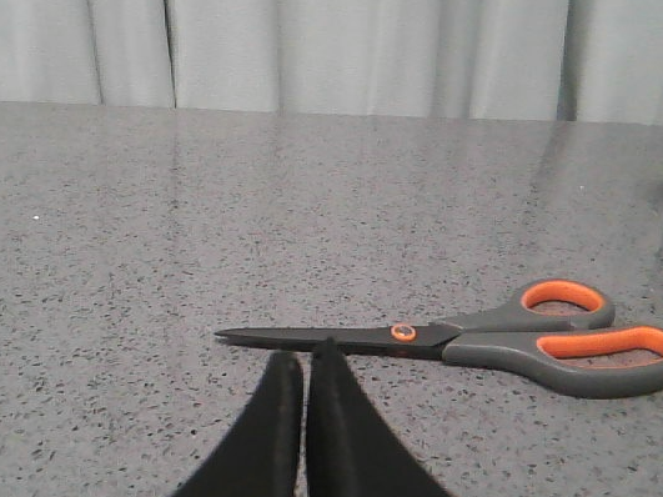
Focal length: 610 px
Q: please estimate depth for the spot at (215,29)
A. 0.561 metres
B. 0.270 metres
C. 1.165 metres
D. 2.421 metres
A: A
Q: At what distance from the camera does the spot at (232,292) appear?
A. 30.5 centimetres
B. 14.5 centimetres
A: A
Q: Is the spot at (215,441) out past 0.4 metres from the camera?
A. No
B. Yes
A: A
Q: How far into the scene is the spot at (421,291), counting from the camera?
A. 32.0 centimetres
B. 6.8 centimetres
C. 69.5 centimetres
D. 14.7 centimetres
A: A
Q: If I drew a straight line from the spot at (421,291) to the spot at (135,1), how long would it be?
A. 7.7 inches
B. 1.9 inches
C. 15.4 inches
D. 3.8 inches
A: C
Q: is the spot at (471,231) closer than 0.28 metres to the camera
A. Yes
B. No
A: B
